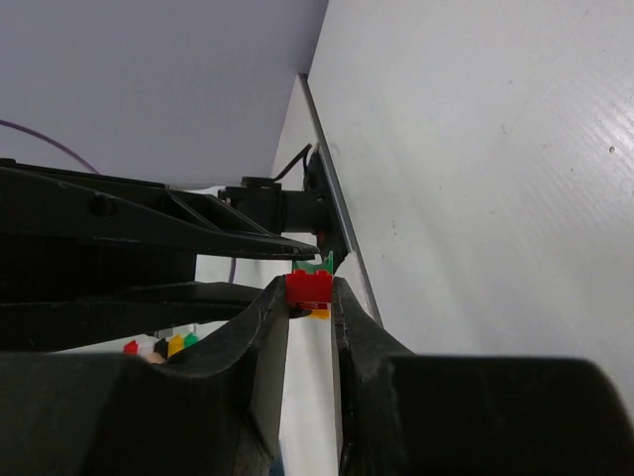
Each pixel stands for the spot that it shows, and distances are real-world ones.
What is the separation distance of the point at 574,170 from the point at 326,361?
470 mm

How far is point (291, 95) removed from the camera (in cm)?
75.4

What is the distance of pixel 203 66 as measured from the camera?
0.68 metres

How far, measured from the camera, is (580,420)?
0.100ft

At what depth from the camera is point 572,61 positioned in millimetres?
218

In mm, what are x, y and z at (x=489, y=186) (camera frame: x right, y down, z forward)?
(118, -35, 277)

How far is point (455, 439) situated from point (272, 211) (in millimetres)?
505

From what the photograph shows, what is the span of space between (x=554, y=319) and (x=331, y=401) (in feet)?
1.39

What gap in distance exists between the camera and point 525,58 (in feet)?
0.81

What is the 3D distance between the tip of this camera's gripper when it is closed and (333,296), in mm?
28

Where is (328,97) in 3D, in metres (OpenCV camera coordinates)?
(0.005, -0.211, 0.593)

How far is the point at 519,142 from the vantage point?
0.25 m

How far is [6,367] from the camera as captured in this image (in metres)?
0.03

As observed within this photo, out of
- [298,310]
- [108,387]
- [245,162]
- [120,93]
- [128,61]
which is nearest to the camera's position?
[108,387]

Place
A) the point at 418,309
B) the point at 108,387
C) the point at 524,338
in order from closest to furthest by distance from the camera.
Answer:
the point at 108,387 → the point at 524,338 → the point at 418,309

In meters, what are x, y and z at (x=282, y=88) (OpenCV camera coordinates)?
(-0.081, -0.281, 0.742)

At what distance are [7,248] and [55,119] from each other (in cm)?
71.8

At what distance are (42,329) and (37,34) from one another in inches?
25.97

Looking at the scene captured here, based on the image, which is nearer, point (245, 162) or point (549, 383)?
point (549, 383)

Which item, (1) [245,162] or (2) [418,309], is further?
(1) [245,162]

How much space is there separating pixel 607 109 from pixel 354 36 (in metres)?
0.37

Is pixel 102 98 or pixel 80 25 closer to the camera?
pixel 80 25

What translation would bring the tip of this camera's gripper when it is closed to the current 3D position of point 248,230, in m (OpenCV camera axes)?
(-0.030, -0.021, 0.030)

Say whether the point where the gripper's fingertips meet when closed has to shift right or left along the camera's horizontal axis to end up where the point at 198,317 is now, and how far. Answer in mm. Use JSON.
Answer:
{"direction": "left", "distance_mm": 44}

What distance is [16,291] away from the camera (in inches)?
5.44

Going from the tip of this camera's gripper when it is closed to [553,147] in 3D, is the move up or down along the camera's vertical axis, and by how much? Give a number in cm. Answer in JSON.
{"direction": "up", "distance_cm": 7.1}

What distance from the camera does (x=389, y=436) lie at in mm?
34
